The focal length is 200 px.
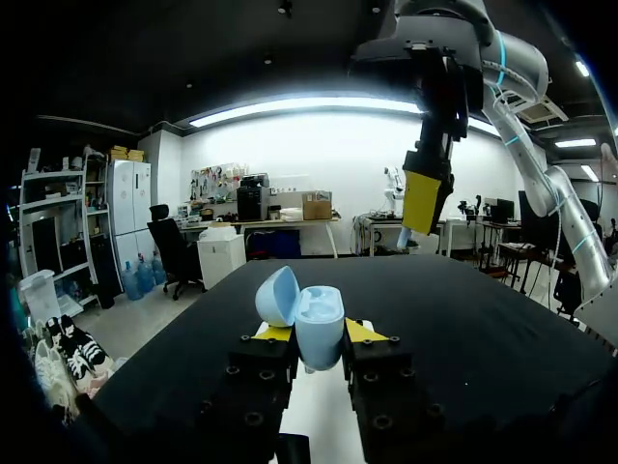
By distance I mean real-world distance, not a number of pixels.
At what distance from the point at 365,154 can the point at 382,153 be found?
11.10 inches

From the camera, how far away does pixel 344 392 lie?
0.497 feet

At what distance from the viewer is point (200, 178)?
3.004 metres

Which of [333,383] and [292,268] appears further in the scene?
[292,268]

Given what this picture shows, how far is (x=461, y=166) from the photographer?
108.43 inches

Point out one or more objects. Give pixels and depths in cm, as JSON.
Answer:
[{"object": "pale blue earbud case", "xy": [319, 324], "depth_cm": 8.5}]

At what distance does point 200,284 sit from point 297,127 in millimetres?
2766

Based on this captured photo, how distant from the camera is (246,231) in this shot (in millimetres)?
2835

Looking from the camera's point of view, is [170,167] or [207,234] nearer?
[207,234]

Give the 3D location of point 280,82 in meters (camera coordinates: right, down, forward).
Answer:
(-0.621, -2.342, 2.245)

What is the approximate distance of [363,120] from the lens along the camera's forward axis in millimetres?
2824

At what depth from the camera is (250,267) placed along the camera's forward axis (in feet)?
1.930

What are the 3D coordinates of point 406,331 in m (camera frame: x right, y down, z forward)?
(0.118, 0.125, 0.254)

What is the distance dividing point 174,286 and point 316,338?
2988 millimetres

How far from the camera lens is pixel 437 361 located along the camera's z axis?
18.3cm

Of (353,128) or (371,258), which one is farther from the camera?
(353,128)

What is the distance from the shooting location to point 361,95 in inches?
91.51

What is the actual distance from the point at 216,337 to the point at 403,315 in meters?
0.287
